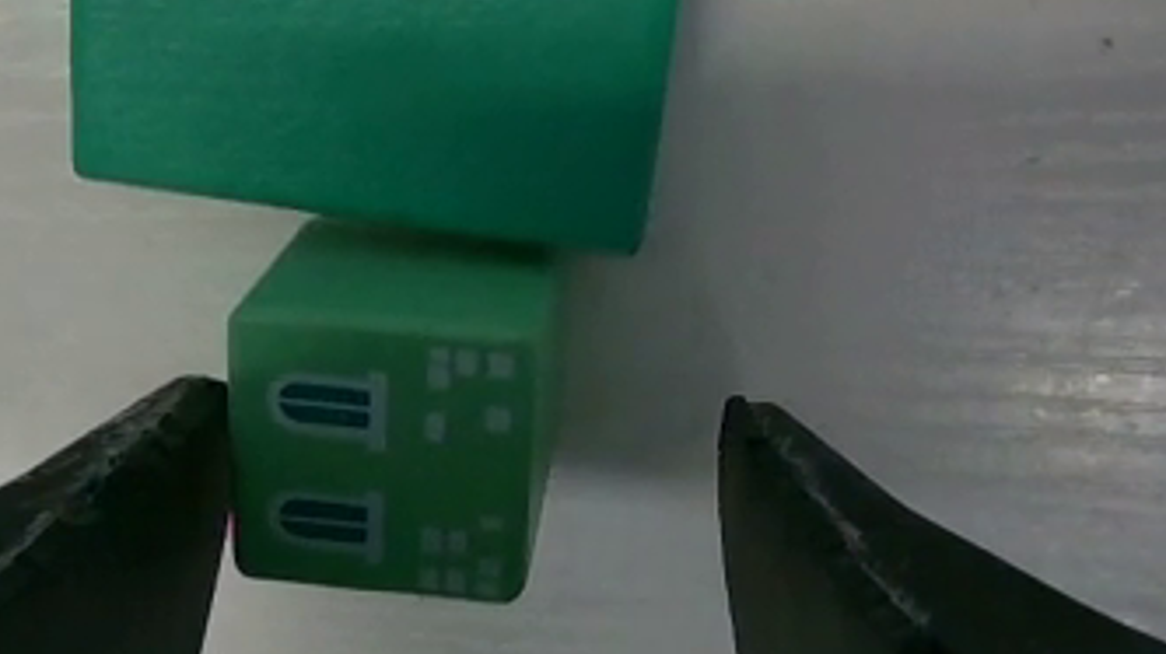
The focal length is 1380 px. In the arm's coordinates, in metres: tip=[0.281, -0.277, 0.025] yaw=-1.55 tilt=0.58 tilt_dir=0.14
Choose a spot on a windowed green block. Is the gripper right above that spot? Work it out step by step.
Windowed green block: pixel (393, 358)
Going straight down, the gripper lands at: (465, 421)
Gap right in the picture ≈ -0.005 m
Gap up in the picture ≈ 0.014 m
Picture right, in the arm's axes = (cos(yaw), sin(yaw)) = (cos(-1.55), sin(-1.55)) = (0.021, -1.000)
Picture up, in the arm's axes = (-sin(yaw), cos(yaw)) = (1.000, 0.021)
Move = gap right × picture right + gap up × picture up = -0.005 × (0.021, -1.000) + 0.014 × (1.000, 0.021) = (0.014, 0.005) m
Target = tip + move = (0.281, -0.277) + (0.014, 0.005) = (0.295, -0.272) m
Distance to move = √(0.014² + 0.005²) = 0.015 m
Lined up (within 0.02 m)? 0.015 < 0.02, so yes
